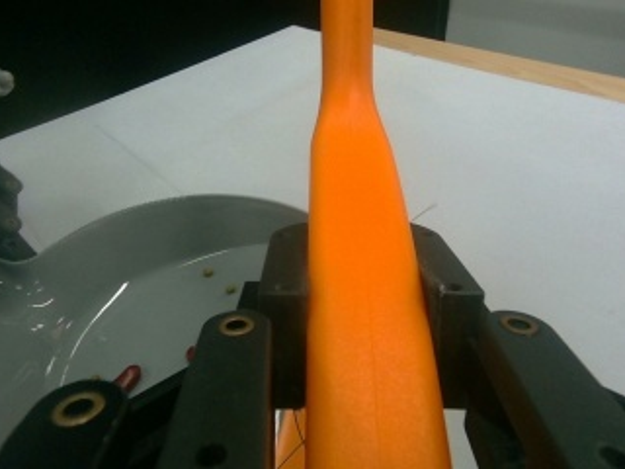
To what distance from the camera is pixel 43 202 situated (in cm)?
31.2

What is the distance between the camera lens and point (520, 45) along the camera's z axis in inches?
59.33

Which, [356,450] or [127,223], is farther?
[127,223]

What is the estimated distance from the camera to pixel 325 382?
0.07m

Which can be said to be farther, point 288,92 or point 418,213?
point 288,92

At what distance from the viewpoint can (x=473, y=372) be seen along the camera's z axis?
75 mm

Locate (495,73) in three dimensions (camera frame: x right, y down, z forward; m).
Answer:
(0.188, -0.166, 0.435)

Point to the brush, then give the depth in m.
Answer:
(358, 321), 0.078 m

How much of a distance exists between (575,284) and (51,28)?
64.9cm

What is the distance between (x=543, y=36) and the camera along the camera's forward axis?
144.9 centimetres

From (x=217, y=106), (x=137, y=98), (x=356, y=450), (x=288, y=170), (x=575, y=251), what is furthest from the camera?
(x=137, y=98)

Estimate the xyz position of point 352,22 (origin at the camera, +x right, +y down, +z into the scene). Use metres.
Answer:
(0.012, -0.063, 0.126)

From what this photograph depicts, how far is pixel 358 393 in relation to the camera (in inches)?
2.74

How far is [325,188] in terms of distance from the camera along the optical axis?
10.1 centimetres

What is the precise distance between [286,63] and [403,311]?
1.433 ft

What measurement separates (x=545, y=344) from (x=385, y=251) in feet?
0.11

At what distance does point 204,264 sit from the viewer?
25.0cm

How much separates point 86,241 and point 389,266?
0.19 metres
